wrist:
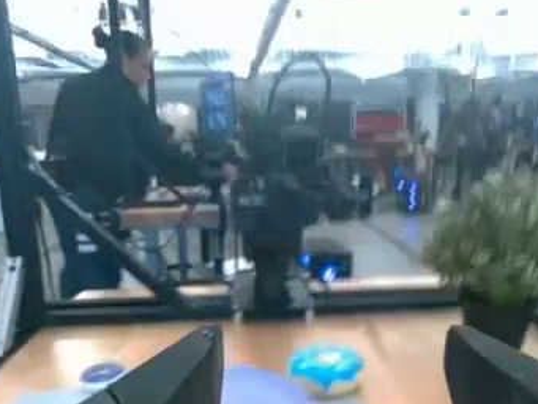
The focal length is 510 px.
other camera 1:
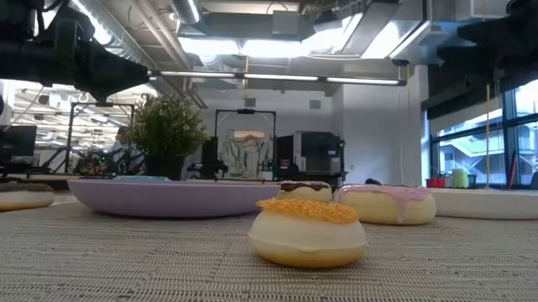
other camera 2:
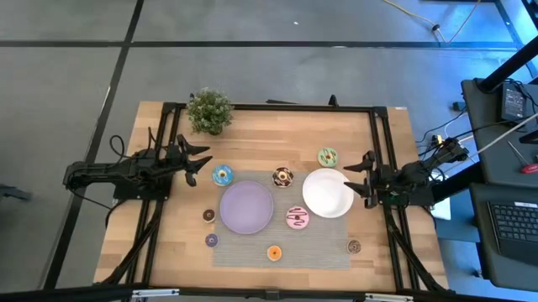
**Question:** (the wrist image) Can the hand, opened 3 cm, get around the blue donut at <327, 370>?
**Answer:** No

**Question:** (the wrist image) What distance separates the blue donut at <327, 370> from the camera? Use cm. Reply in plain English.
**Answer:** Maybe 54.8 cm.

